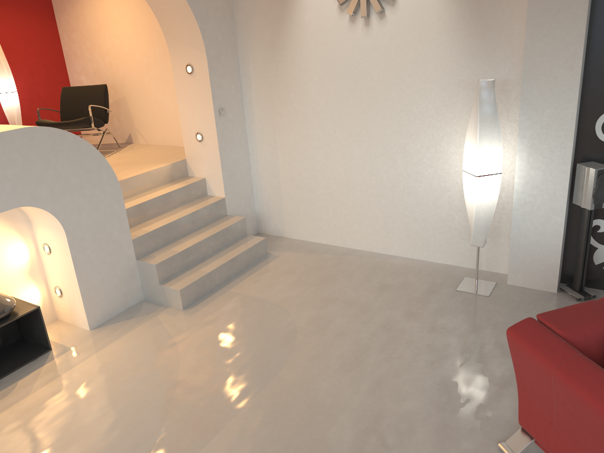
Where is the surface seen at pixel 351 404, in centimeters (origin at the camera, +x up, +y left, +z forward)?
(-113, -31, 332)

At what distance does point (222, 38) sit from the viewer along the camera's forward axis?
5342 mm

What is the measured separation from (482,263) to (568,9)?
2.25 metres

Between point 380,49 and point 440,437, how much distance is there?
331 centimetres

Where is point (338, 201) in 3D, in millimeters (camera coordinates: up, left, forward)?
(265, -384, 5535)

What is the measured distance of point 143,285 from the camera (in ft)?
15.8

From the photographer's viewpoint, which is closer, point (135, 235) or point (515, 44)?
point (515, 44)

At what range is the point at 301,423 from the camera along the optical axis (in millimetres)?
3194

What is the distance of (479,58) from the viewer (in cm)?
432

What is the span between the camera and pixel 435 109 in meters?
4.66

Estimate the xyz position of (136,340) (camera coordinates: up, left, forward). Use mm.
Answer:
(-921, 1335, 4219)

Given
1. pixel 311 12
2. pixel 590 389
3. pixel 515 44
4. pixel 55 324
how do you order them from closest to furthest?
pixel 590 389 < pixel 515 44 < pixel 55 324 < pixel 311 12

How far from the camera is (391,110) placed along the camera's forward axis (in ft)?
16.0

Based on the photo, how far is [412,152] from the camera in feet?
16.1

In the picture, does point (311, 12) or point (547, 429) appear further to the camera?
point (311, 12)

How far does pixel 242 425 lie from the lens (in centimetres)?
321

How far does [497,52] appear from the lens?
4233 millimetres

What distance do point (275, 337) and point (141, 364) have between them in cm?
103

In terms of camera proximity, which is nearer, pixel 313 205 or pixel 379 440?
pixel 379 440

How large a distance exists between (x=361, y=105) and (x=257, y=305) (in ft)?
7.01

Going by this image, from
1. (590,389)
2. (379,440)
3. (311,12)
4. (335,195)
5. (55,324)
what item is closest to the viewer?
(590,389)

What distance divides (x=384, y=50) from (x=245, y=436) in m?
3.43

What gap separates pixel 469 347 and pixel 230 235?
8.82 ft
